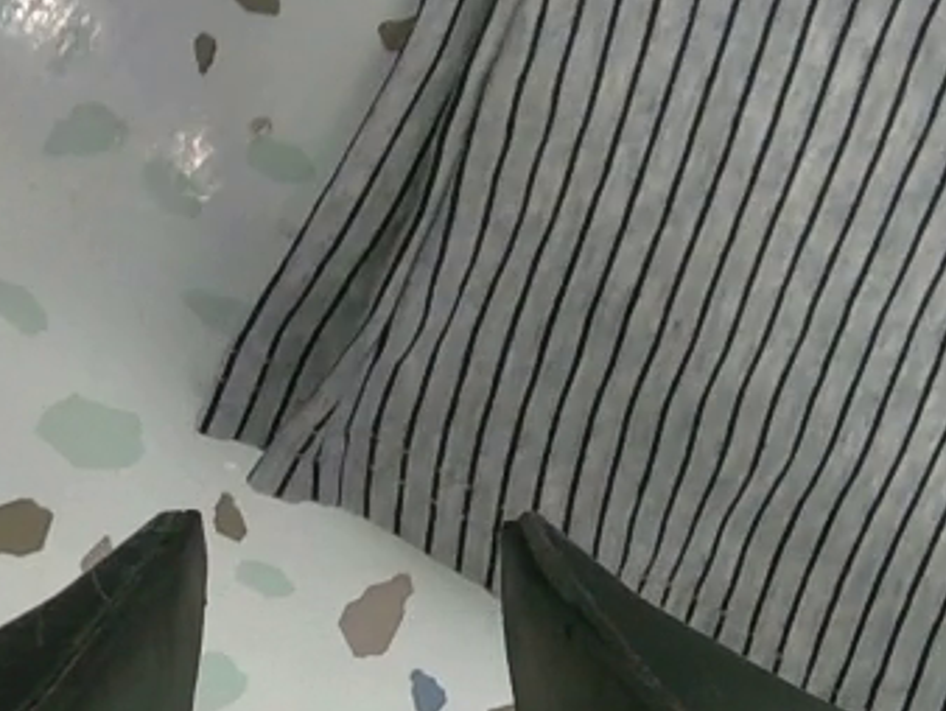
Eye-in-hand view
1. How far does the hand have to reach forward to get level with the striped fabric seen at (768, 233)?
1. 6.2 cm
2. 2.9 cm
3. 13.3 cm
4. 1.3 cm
1
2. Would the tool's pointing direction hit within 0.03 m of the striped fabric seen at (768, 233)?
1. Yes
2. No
2
